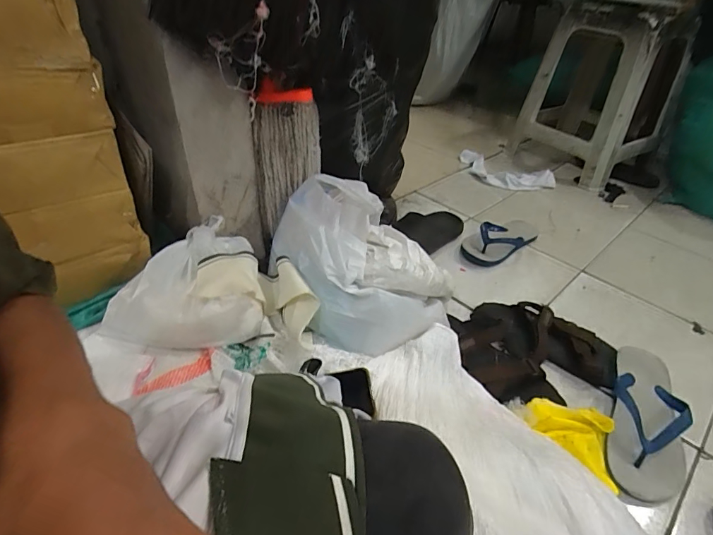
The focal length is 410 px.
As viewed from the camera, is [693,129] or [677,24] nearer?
[677,24]

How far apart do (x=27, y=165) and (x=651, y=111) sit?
61.33 inches

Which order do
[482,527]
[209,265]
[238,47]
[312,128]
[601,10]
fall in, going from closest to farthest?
[482,527] → [238,47] → [209,265] → [312,128] → [601,10]

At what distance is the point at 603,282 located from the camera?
886 mm

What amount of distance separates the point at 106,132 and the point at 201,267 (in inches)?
8.47

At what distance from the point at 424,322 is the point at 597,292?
48.9 cm

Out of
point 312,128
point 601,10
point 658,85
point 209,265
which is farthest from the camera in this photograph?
point 658,85

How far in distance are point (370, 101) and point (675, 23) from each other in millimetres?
926

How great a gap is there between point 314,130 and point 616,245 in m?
0.769

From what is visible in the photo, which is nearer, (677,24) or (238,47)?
(238,47)

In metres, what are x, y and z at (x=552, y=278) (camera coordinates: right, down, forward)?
(0.423, 0.024, 0.890)

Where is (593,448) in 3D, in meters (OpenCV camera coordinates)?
(0.327, 0.250, 0.569)

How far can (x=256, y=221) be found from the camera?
74.4cm

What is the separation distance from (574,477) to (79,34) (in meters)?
0.775

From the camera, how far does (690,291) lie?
33.76 inches

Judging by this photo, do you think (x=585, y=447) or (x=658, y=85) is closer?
(x=585, y=447)

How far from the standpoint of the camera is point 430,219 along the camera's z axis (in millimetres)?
980

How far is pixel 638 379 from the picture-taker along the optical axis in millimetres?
657

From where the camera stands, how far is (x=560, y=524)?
1.427 ft

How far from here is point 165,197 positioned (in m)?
0.727

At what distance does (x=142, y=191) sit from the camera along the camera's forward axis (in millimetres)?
628

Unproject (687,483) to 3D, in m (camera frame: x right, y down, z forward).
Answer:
(0.439, 0.287, 0.545)

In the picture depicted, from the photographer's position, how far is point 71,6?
1.529 feet
